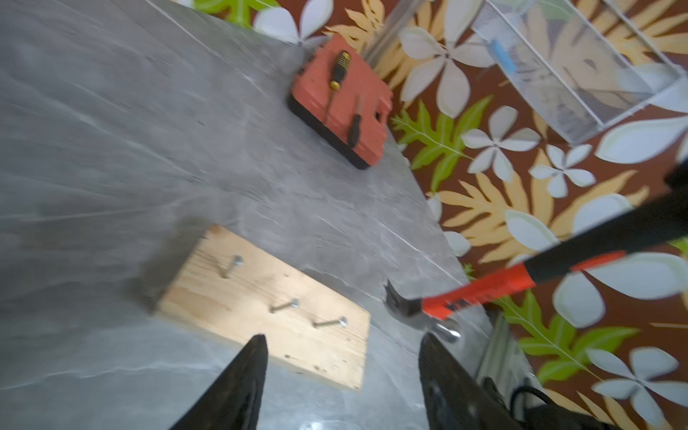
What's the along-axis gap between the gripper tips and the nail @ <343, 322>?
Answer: 11.5 centimeters
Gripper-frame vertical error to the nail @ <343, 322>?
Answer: down 12.3 centimeters
